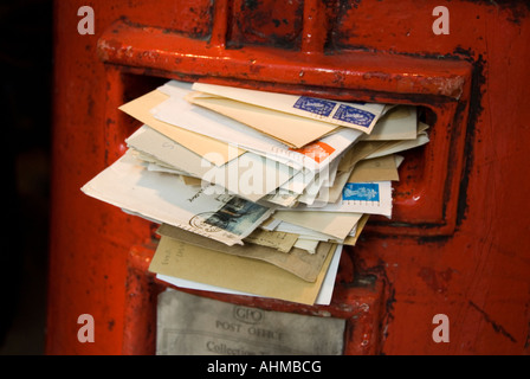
- the blue postage stamp near (315, 106) len: 2.4 centimeters.
- the metal plate on post box camera depth: 69.7 centimeters.
- the postage stamp near (237, 216) overall length: 4.1 centimeters.
